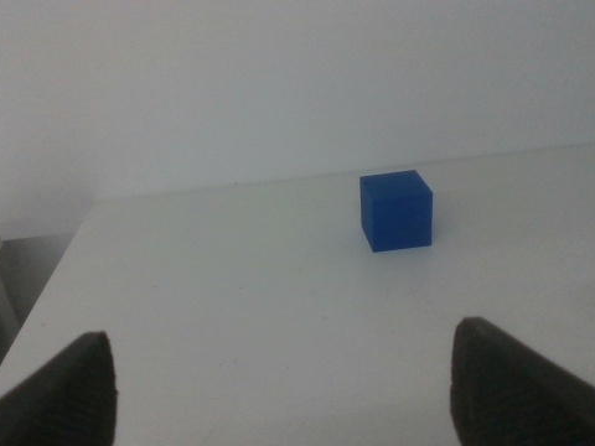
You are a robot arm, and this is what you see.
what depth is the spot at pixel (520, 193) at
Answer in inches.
22.3 inches from the camera.
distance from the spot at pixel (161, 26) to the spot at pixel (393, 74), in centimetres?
~24.8 centimetres
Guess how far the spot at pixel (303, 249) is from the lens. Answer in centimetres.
Looks like 51.5 centimetres.
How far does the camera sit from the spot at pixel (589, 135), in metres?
0.649 metres, roughly.
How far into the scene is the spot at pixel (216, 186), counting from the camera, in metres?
0.658 metres or so.
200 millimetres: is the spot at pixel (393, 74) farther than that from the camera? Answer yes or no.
Yes
